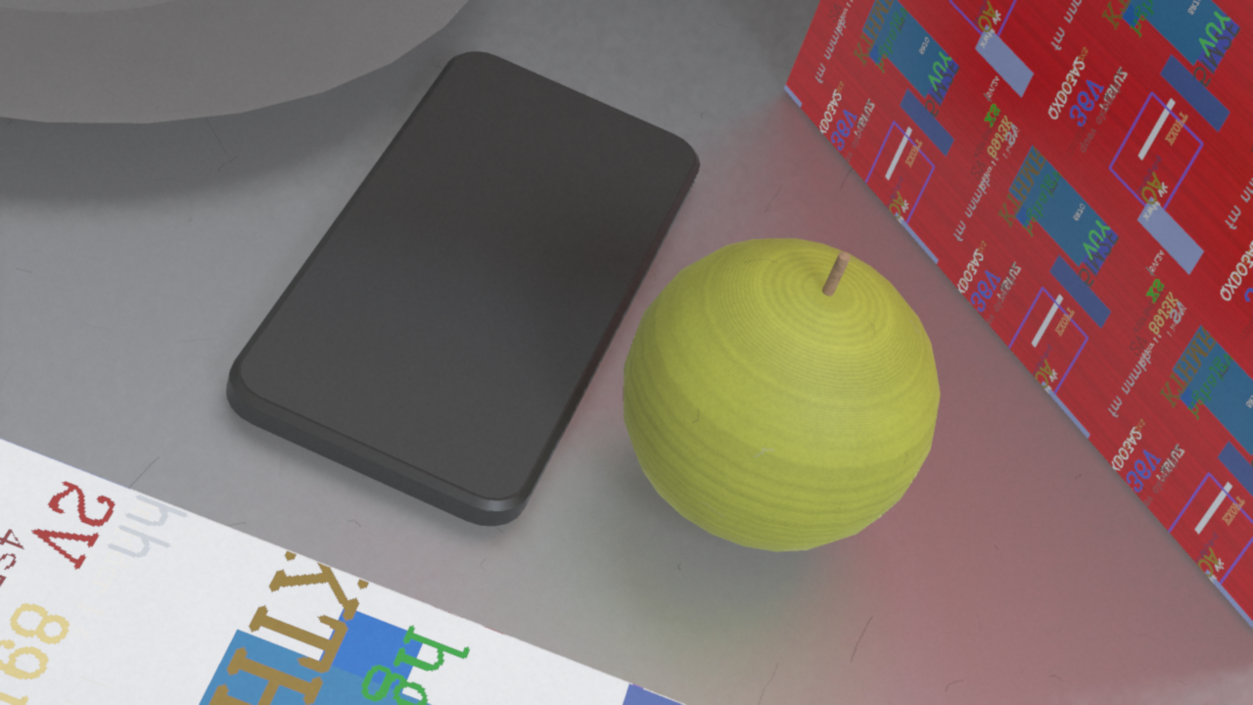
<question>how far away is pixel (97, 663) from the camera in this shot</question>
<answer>233 mm</answer>
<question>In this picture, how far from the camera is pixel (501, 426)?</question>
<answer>480 mm</answer>
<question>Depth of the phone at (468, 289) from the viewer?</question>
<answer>507 mm</answer>
